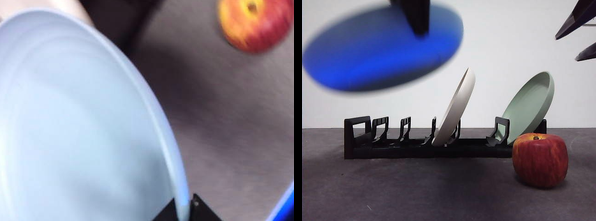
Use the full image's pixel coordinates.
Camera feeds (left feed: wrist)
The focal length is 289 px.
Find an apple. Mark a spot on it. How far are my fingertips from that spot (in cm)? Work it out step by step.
Where the fingertips would meet: at (186, 203), depth ≈ 13.3 cm
Apple: at (256, 19), depth ≈ 28.4 cm
Ahead = object depth - fingertip depth = 28.4 - 13.3 = 15.1 cm
Right of the fingertips ≈ 6.9 cm
Down from the fingertips ≈ -15.0 cm
Straight-line distance = √(ahead² + right² + down²) = √(15.1² + 6.9² + (-15.0)²) = 22.4 cm
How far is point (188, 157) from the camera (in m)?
0.331
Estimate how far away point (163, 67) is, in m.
0.360
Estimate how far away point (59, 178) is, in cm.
20.2
